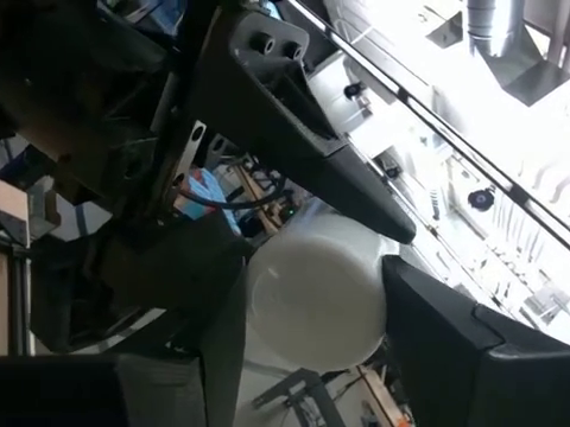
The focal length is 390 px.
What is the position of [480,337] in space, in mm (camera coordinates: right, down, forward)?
(32, 21, 64)

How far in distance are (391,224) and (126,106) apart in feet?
0.29

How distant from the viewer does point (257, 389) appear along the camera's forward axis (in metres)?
3.18

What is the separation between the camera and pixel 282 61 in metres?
0.13

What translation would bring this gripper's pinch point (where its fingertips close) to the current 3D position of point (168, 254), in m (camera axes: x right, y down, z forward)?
(-0.051, -0.004, 0.025)

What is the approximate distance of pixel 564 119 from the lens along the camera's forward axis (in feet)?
8.43

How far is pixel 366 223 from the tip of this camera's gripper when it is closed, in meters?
0.02

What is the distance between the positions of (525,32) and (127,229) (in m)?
3.18

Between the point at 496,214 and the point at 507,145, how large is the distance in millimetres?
1137

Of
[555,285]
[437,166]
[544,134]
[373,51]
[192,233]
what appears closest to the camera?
[192,233]

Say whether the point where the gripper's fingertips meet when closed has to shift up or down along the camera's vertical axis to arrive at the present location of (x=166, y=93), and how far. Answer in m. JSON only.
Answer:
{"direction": "up", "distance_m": 0.056}

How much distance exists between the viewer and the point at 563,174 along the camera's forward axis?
111.06 inches

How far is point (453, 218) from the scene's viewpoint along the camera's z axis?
181.93 inches

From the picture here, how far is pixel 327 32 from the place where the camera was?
435.6 cm

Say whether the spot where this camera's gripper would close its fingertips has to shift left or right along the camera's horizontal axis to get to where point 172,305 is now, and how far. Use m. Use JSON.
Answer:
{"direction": "left", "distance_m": 0.049}

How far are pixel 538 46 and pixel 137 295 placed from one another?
10.605ft

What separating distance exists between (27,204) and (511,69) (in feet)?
9.61

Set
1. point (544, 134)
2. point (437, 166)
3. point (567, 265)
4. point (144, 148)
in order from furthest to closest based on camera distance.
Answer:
point (437, 166) > point (567, 265) > point (544, 134) > point (144, 148)

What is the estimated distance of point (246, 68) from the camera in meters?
0.10

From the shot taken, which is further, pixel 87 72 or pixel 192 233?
pixel 192 233

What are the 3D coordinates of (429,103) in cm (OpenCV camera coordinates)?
(139.7, -106.3, 371.7)

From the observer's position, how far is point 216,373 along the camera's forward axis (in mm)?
70

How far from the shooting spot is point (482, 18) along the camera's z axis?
226.7cm

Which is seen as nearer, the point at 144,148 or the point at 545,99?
the point at 144,148

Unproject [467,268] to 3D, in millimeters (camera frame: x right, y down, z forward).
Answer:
(2121, 642, 4474)

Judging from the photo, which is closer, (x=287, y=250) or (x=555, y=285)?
(x=287, y=250)

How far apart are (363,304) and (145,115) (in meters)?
0.09
